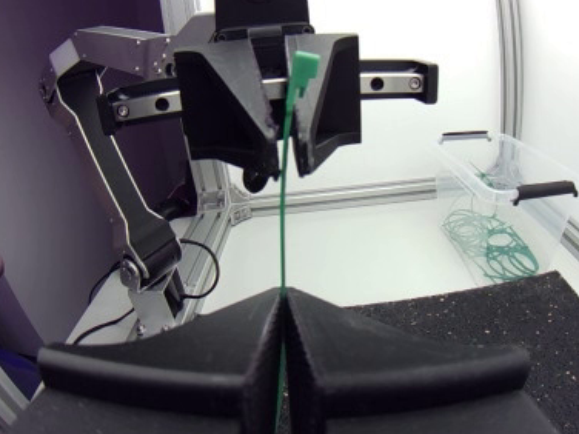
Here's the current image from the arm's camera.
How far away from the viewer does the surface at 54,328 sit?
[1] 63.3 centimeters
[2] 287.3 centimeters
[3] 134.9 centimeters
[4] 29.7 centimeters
3
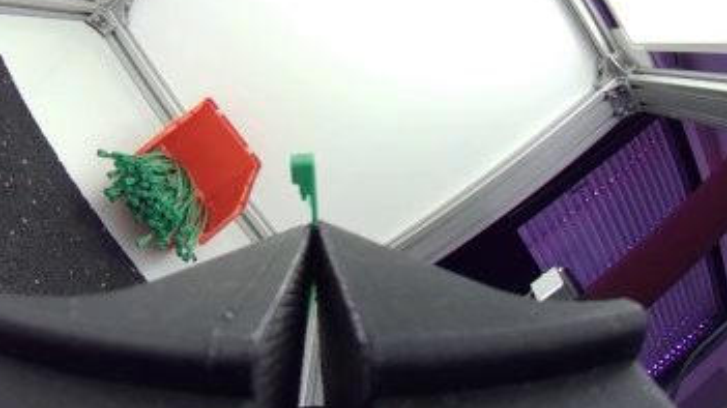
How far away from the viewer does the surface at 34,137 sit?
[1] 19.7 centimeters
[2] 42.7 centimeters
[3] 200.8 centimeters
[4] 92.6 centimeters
2
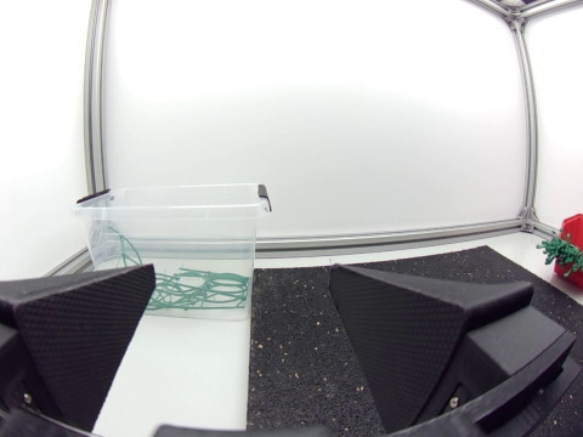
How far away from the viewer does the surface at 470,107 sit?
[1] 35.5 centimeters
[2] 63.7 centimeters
2
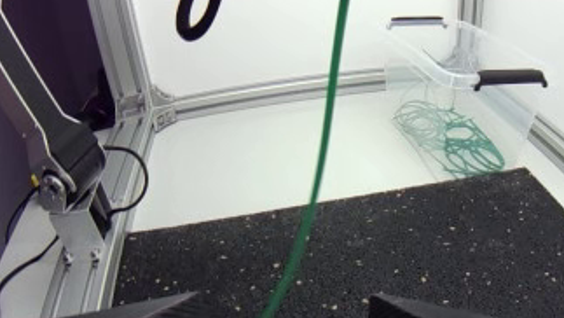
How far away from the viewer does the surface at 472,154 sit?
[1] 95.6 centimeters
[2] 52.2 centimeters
2
